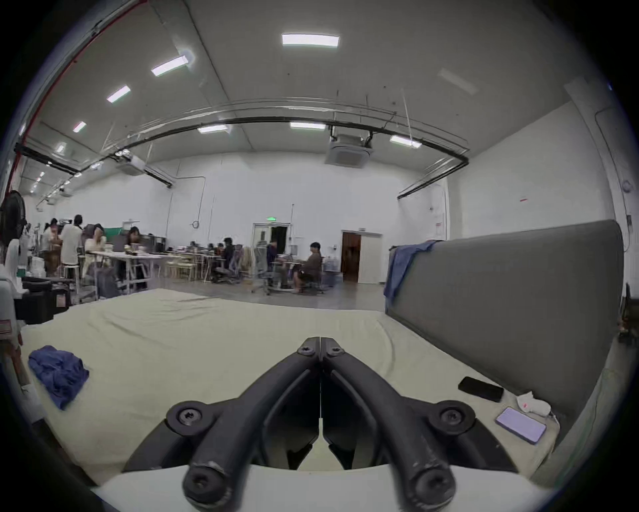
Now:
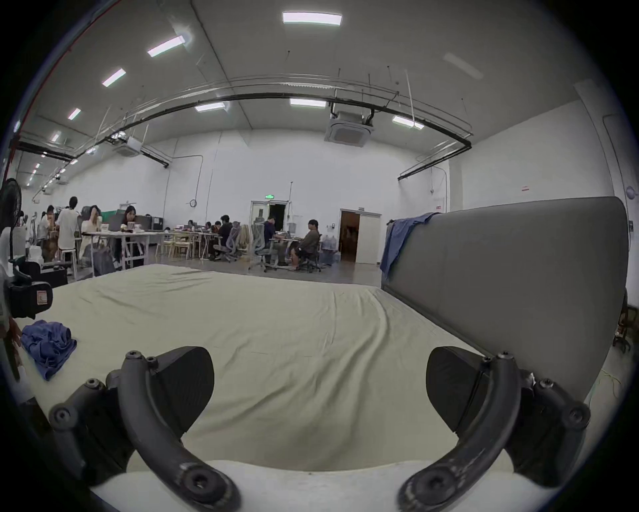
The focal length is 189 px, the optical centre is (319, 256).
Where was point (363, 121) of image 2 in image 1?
[363, 143]
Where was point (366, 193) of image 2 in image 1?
[366, 214]
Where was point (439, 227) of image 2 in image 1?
[442, 255]
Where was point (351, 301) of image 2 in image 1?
[356, 329]
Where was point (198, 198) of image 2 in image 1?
[201, 220]
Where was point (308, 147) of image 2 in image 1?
[308, 169]
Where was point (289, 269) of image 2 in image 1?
[292, 292]
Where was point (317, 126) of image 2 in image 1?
[317, 148]
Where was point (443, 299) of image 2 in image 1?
[446, 326]
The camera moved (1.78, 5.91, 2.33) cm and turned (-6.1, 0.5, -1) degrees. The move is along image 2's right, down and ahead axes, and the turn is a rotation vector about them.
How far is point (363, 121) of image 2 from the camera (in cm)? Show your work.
Match in image 1: (363, 143)
Lens distortion: too large to triangulate
Estimated depth ≈ 341.6 cm
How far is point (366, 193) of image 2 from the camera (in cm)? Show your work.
Match in image 1: (366, 214)
Lens distortion: small
With the camera's turn undone = (366, 214) rotated by (6.1, -0.5, 1) degrees = (367, 193)
Parallax in x = 367 - 366 = 1 px, too small to triangulate
Estimated depth ≈ 729.5 cm
